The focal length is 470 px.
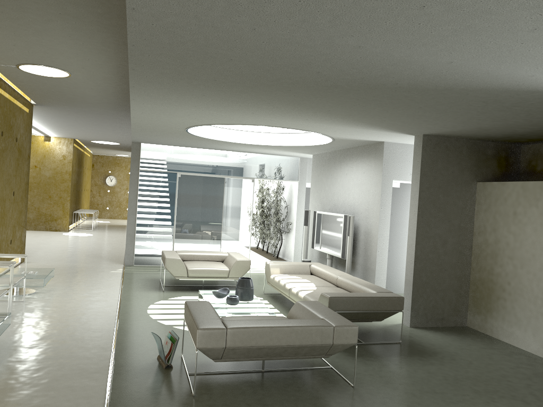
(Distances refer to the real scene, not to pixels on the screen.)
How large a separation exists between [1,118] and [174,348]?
17.8 feet

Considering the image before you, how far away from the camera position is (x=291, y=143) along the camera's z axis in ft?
29.4

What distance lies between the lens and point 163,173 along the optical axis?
412 inches

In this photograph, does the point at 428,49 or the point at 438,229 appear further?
the point at 438,229

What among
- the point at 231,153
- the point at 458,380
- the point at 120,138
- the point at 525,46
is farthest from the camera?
the point at 120,138

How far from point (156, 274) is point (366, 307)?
5075 millimetres

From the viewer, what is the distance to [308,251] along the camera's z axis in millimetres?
10435

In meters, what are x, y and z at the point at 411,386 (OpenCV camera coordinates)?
(1.32, 1.72, 4.44)

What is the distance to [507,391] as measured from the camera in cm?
445

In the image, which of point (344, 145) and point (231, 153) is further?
point (231, 153)

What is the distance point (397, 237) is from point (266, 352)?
14.3ft

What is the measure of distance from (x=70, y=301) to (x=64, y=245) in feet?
22.0

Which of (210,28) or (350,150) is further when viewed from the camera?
(350,150)

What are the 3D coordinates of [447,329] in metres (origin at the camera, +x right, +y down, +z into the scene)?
(2.46, 1.77, 6.59)

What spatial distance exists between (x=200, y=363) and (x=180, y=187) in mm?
6313

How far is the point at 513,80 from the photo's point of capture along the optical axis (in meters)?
3.59

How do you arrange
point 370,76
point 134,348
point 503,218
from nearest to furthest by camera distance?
point 370,76 → point 134,348 → point 503,218

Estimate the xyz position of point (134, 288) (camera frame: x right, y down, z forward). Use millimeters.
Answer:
(-2312, 1441, 7961)

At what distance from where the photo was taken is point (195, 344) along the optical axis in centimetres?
393

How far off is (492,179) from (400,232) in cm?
168

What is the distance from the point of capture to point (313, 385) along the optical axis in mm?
4315

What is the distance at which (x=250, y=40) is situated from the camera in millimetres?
3032

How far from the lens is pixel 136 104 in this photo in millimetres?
5613
